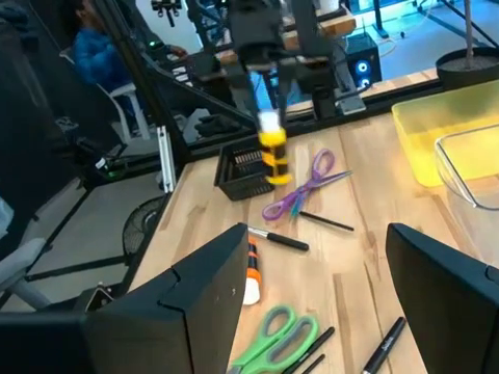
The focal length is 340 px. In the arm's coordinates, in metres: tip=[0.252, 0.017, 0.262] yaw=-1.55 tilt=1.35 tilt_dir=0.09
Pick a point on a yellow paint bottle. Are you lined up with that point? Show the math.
Yellow paint bottle: pixel (272, 149)
Where the gripper would land, going straight down: below the image
Offset right in the image ≈ -0.078 m
Offset up in the image ≈ 0.316 m
Image right, in the arm's axes = (cos(yaw), sin(yaw)) = (cos(-1.55), sin(-1.55)) = (0.021, -1.000)
Image up, in the arm's axes = (-sin(yaw), cos(yaw)) = (1.000, 0.021)
Move = offset right × image right + offset up × image up = -0.078 × (0.021, -1.000) + 0.316 × (1.000, 0.021) = (0.314, 0.085) m
New position = tip + move = (0.252, 0.017) + (0.314, 0.085) = (0.566, 0.102) m
Distance to move = √(0.314² + 0.085²) = 0.325 m
Lined up (within 0.02 m)? 0.325 ≥ 0.02, so no
